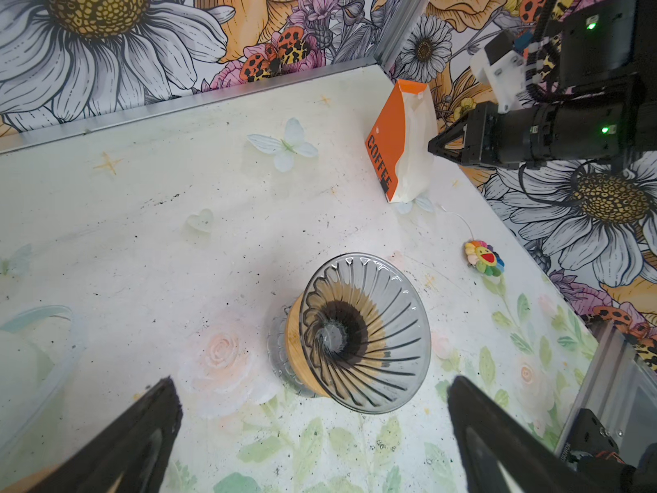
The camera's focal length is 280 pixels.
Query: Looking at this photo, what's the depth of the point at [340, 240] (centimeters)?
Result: 43.1 centimeters
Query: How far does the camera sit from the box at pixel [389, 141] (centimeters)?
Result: 45.7 centimeters
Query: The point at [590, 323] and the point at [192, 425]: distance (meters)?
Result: 0.765 meters
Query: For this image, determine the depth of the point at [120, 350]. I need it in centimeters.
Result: 28.5 centimeters
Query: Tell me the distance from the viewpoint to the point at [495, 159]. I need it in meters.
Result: 0.342 meters
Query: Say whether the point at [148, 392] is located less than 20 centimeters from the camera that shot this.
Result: yes
